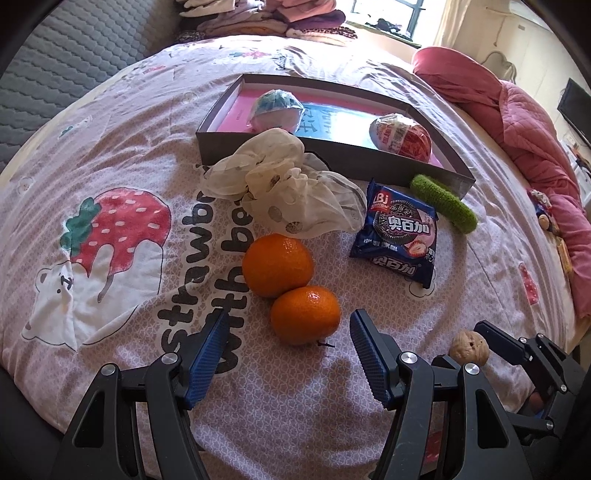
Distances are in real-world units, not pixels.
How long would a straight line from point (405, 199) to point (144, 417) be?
roughly 8.9 inches
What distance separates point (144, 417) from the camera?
roughly 3.3 inches
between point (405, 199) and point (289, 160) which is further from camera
point (405, 199)
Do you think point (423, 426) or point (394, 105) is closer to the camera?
point (423, 426)
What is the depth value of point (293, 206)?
roughly 4.3 inches
